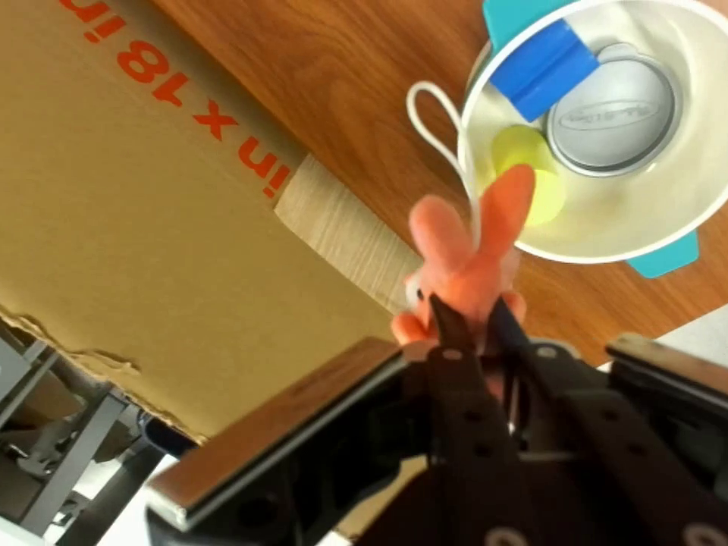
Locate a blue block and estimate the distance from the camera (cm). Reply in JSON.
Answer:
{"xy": [544, 69], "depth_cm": 25.3}

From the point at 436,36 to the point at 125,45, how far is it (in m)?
0.172

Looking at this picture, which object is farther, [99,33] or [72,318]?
[99,33]

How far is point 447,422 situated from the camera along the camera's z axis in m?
0.096

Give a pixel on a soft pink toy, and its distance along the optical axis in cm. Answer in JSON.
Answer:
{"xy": [470, 277], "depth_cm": 16.1}

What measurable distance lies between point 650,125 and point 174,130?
258 mm

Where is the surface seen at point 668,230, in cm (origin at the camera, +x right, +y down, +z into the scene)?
(14.8, -2.1, 26.7)

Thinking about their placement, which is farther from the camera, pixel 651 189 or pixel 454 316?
pixel 651 189

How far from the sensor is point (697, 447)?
4.24 inches

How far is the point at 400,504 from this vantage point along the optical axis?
0.087 metres

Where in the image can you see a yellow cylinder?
(544, 199)

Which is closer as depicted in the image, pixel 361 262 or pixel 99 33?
pixel 99 33

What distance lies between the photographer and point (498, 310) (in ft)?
0.504

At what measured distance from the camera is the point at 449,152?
31.9 centimetres

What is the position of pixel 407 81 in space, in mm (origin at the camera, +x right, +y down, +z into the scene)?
(24, -105, 304)

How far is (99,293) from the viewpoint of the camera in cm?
24.2

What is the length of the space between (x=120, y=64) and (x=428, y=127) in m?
0.173

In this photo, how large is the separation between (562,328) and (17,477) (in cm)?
160.6

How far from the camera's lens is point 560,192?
300 millimetres

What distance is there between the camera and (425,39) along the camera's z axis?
291 mm
